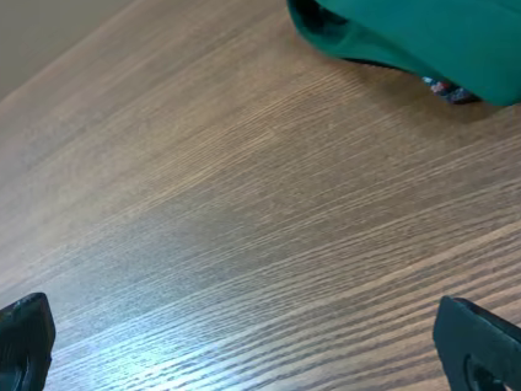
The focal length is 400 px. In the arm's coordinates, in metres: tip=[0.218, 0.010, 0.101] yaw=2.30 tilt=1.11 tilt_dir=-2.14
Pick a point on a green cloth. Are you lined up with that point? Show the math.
Green cloth: pixel (517, 22)
Where the gripper would land, going straight down: (374, 377)
Gap right in the picture ~ 0.101 m
Gap up in the picture ~ 0.136 m
Picture right, in the arm's axes = (cos(yaw), sin(yaw)) = (cos(2.30), sin(2.30)) = (-0.666, 0.746)
Picture up, in the arm's axes = (-sin(yaw), cos(yaw)) = (-0.746, -0.666)
Move = gap right * picture right + gap up * picture up = 0.101 * (-0.666, 0.746) + 0.136 * (-0.746, -0.666) = (-0.169, -0.015) m
New position = tip + move = (0.218, 0.010) + (-0.169, -0.015) = (0.049, -0.005) m
Distance to move = sqrt((-0.169)**2 + (-0.015)**2) = 0.170 m
Lined up (within 0.02 m)? 0.170 >= 0.02, so no
